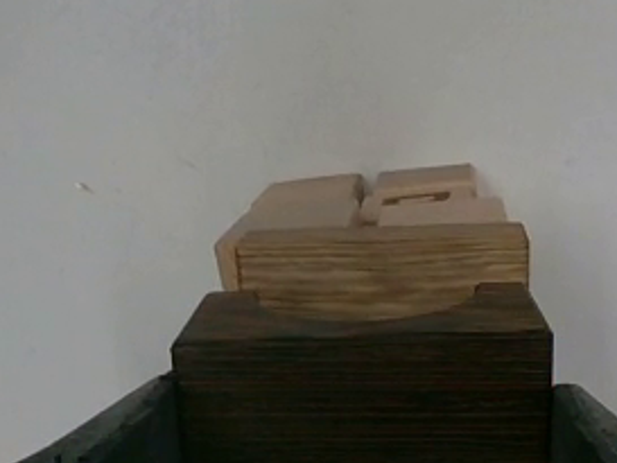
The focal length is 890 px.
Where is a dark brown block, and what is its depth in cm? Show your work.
Location: (421, 407)
Edge pixels: (178, 402), (547, 391)
Size in the image = sqrt((547 - 178)**2 + (402 - 391)**2) = 369 px
Physical size ~ 5.8 cm
Depth = focal length * physical size / size in the image = 890 * 5.8 / 369 = 14.0 cm
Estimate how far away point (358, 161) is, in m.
0.277
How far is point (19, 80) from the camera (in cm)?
27.4
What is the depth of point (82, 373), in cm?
30.4
